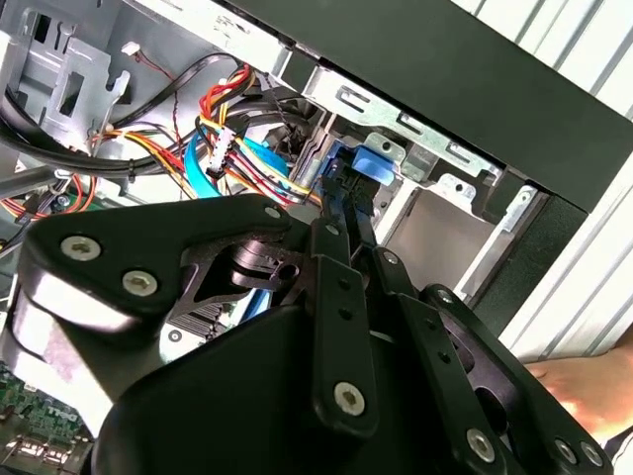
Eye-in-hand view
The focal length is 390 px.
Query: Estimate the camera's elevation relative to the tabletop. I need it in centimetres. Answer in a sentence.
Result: The camera is at 31.2 cm.
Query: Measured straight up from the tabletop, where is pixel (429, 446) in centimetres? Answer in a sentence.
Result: It's 25.9 cm up.
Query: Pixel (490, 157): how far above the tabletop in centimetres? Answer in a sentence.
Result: Its height is 16.4 cm.
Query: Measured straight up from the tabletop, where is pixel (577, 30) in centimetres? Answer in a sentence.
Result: Its height is 0.0 cm.
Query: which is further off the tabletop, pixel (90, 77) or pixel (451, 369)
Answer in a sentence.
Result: It's pixel (451, 369).
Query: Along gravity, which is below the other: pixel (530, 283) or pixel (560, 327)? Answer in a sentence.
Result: It's pixel (560, 327).
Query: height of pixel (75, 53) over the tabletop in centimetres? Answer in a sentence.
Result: Its height is 5.5 cm.
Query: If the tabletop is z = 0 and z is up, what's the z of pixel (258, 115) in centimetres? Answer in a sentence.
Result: Its height is 6.7 cm.
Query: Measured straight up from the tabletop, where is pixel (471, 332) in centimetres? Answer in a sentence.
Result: Its height is 22.0 cm.
